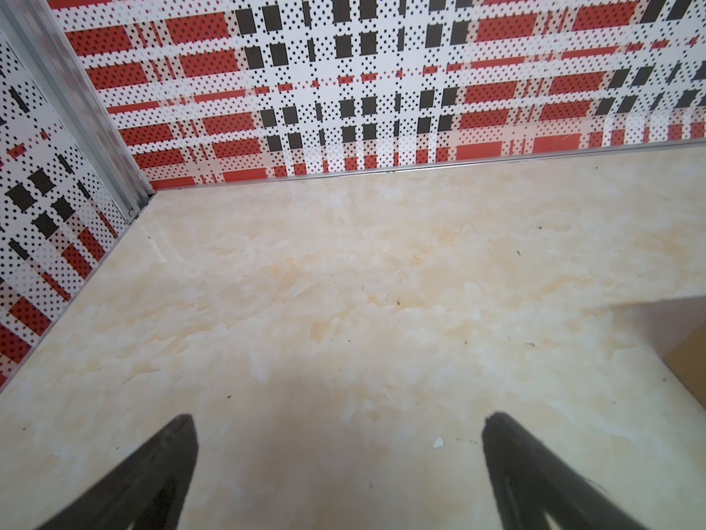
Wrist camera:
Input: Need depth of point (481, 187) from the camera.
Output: Estimated at 37.3 cm.
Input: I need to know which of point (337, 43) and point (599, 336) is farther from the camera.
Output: Point (337, 43) is the farther one.
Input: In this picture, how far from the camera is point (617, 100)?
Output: About 43.4 cm.
